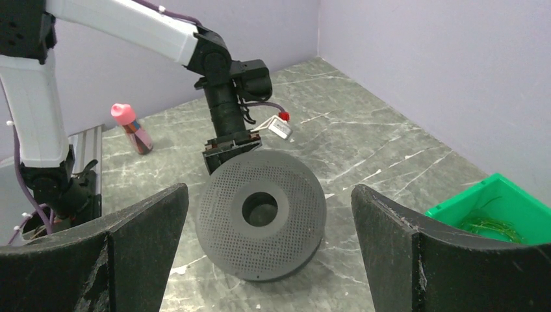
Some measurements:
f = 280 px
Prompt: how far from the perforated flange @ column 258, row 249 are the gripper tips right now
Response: It measures 267 millimeters.

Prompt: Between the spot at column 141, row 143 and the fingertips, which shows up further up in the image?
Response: In the image, the spot at column 141, row 143 appears further up.

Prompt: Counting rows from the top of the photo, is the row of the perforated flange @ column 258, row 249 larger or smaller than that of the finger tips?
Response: The row number is larger for the perforated flange @ column 258, row 249.

